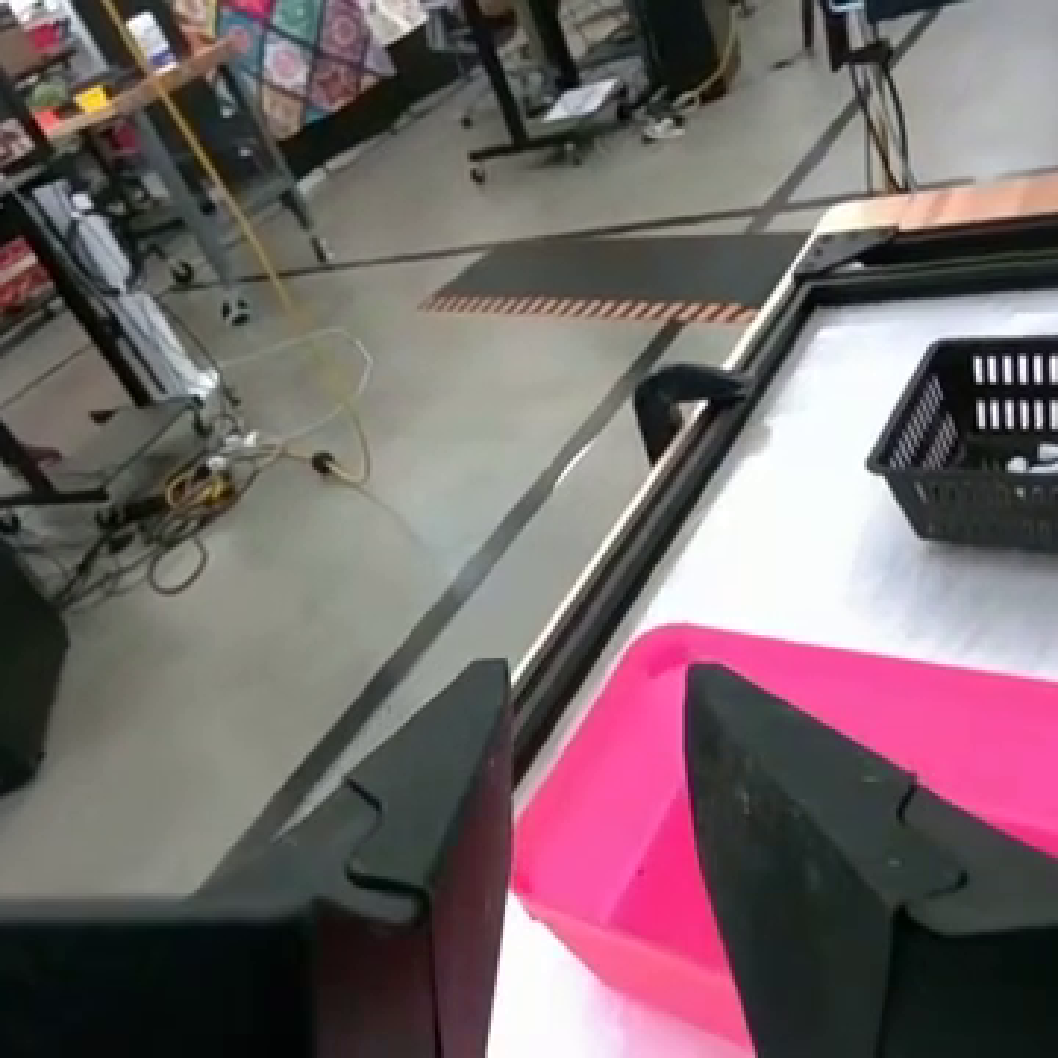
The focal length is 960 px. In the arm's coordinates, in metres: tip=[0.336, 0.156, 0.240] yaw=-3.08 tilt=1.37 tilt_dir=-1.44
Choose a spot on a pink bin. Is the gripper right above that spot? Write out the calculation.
Pink bin: at (1006, 756)
Going straight down, the gripper lands: below the picture
Gap right in the picture ≈ 0.089 m
Gap up in the picture ≈ 0.148 m
Picture right, in the arm's axes = (cos(yaw), sin(yaw)) = (cos(-3.08), sin(-3.08)) = (-0.998, -0.062)
Picture up, in the arm's axes = (-sin(yaw), cos(yaw)) = (0.062, -0.998)
Move = gap right × picture right + gap up × picture up = 0.089 × (-0.998, -0.062) + 0.148 × (0.062, -0.998) = (-0.080, -0.153) m
New position = tip + move = (0.336, 0.156) + (-0.080, -0.153) = (0.256, 0.003) m
Length of the move = √((-0.080)² + (-0.153)²) = 0.173 m
Lined up (within 0.02 m)? 0.173 ≥ 0.02, so no
